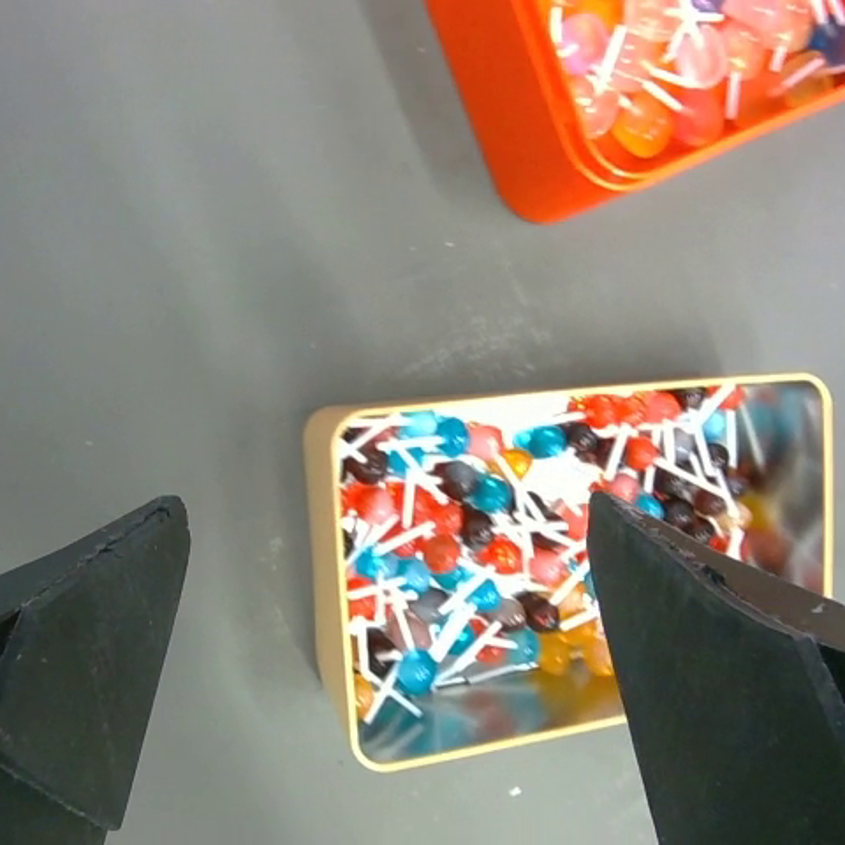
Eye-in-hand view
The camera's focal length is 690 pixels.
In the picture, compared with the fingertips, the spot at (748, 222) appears higher.
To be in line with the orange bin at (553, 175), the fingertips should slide 5.6 centimeters to the right.
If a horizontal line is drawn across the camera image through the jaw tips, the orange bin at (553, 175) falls above it.
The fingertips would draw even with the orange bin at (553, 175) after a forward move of 13.2 centimeters.
